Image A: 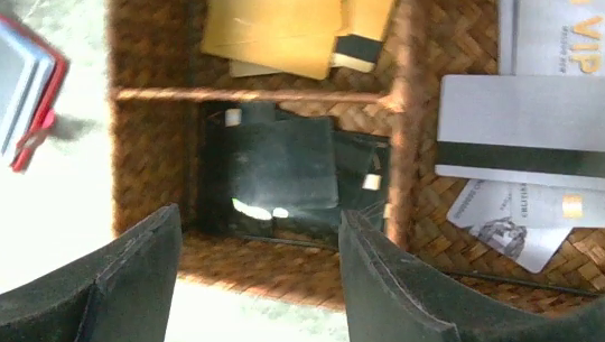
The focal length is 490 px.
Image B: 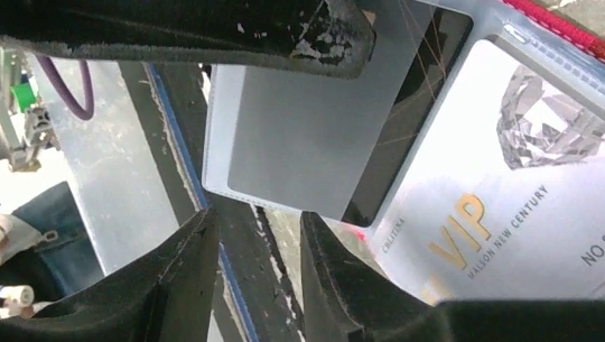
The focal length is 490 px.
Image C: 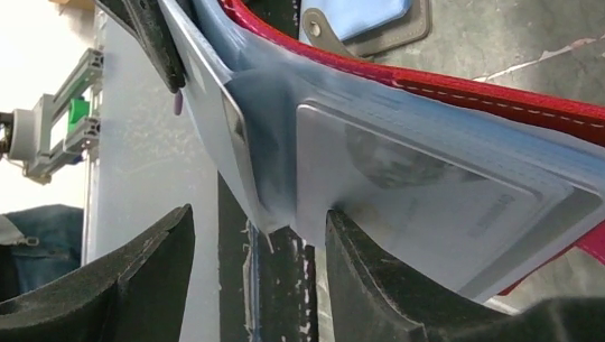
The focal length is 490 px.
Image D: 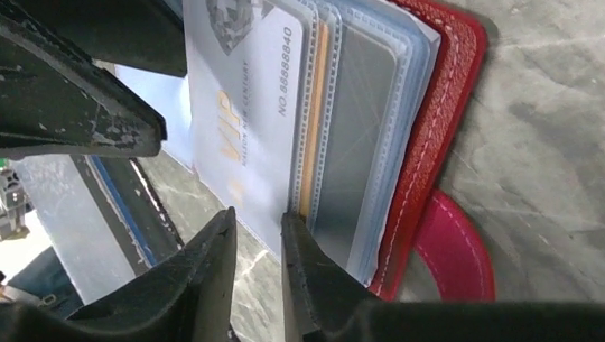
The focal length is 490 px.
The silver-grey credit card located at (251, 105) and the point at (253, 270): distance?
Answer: 10.1 centimetres
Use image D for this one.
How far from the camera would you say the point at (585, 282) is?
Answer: 10.1 centimetres
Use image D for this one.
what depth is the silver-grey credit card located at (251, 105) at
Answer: 13.6 centimetres
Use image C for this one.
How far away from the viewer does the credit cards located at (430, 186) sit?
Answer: 11.8 centimetres
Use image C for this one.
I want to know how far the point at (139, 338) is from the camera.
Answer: 9.1 centimetres
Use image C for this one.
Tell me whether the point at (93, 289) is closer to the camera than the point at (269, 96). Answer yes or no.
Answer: yes
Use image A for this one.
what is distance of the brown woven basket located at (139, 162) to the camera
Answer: 27.5 centimetres
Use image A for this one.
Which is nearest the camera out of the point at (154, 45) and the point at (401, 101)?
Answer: the point at (401, 101)
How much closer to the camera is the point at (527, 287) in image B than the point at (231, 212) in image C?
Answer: 29.6 centimetres
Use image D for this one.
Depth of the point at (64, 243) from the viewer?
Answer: 60.6 centimetres
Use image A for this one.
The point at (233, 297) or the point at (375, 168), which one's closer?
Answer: the point at (375, 168)
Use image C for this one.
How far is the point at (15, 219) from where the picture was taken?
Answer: 102.6 centimetres
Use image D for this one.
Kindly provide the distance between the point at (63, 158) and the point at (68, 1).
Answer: 28.0 centimetres
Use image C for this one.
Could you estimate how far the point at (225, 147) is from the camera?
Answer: 13.7 centimetres
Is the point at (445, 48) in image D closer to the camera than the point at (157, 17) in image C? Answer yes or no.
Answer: yes
